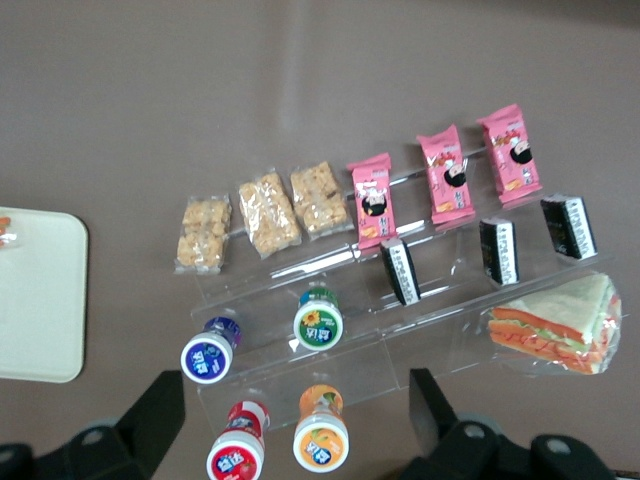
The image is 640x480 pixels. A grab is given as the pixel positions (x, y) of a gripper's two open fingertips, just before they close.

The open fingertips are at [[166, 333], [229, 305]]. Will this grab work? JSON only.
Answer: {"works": false, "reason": "slips"}

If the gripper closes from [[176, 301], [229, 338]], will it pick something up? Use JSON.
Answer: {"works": false, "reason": "finger_hits_object"}

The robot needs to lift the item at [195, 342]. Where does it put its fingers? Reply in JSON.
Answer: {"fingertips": [[187, 330], [240, 366]]}

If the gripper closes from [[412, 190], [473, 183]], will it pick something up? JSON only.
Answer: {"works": true}

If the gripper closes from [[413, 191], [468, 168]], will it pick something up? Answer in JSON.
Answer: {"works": true}

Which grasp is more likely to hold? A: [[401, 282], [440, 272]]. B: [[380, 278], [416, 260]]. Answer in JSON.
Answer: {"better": "B", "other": "finger_hits_object"}

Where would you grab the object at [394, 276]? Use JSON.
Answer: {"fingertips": [[379, 275], [417, 263]]}

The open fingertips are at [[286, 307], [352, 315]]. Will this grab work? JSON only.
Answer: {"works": true}

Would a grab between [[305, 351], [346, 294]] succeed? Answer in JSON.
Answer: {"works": true}

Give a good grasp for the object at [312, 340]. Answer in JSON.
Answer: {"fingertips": [[287, 318], [349, 319]]}

